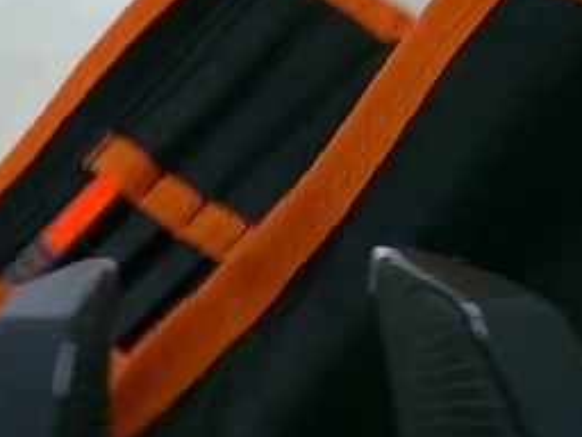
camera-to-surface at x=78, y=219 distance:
0.20m
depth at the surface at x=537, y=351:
0.07m
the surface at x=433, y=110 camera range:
0.15m
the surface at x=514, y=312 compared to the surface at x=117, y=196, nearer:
the surface at x=514, y=312
